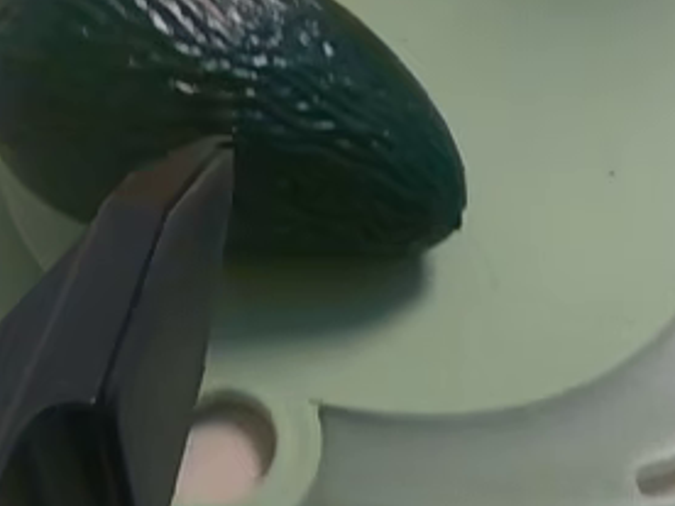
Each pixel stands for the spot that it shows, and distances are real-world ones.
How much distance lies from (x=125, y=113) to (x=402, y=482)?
8.1cm

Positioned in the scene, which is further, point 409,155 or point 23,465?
point 409,155

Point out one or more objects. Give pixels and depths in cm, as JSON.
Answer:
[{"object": "avocado", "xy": [221, 81], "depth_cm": 15.4}]

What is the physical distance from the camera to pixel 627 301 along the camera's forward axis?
0.188 metres

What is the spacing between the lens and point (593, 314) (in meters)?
0.188

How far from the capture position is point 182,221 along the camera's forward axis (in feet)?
0.344

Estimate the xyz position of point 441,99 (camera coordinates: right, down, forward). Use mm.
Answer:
(23, -35, 214)

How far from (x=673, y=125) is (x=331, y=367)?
0.301 feet

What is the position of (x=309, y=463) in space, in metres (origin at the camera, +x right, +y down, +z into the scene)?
(-0.005, 0.037, 0.180)

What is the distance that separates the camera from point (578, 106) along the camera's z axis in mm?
211

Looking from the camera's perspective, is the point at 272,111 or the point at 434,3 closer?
the point at 272,111

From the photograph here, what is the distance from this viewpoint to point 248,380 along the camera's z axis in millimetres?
188

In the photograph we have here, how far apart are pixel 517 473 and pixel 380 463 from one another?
2.5 cm

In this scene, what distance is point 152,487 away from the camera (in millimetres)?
96

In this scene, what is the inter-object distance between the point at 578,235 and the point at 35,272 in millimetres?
110

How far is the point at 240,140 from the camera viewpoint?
156mm

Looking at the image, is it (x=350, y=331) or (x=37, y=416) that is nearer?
(x=37, y=416)

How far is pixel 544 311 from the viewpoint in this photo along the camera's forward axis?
0.189 meters
